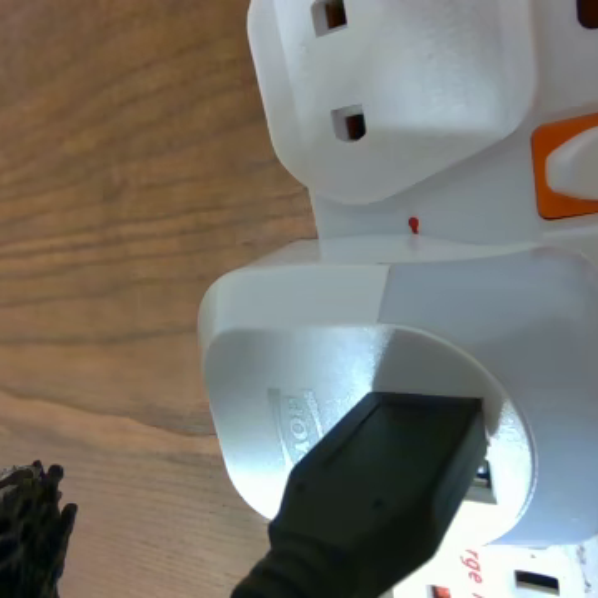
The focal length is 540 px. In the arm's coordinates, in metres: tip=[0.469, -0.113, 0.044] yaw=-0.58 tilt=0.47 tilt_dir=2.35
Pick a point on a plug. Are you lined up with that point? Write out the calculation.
Plug: pixel (399, 77)
Going straight down, the gripper lands at: (309, 494)
Gap right in the image: about 0.004 m
Gap up in the image: about 0.070 m
Image right, in the arm's axes = (cos(yaw), sin(yaw)) = (cos(-0.58), sin(-0.58)) = (0.836, -0.548)
Image up, in the arm's axes = (-sin(yaw), cos(yaw)) = (0.548, 0.836)
Move = gap right * image right + gap up * image up = 0.004 * (0.836, -0.548) + 0.070 * (0.548, 0.836) = (0.042, 0.056) m
New position = tip + move = (0.469, -0.113) + (0.042, 0.056) = (0.511, -0.057) m
Length of the move = sqrt(0.042^2 + 0.056^2) = 0.070 m
Lined up (within 0.02 m)? 0.070 >= 0.02, so no
